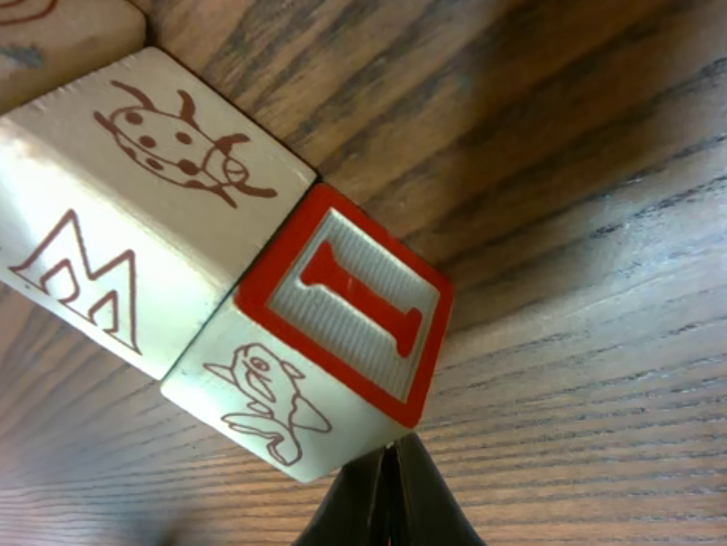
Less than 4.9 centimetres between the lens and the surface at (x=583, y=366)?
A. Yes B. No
B
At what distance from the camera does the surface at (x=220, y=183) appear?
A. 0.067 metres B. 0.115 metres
A
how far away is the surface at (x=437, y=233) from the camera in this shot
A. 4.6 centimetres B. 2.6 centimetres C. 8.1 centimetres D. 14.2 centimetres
C
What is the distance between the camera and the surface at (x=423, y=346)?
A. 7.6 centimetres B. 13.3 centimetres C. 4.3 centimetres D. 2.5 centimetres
A
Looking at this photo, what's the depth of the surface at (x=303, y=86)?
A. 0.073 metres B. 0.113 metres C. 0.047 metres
A
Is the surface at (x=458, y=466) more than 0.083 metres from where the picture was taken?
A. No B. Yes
B
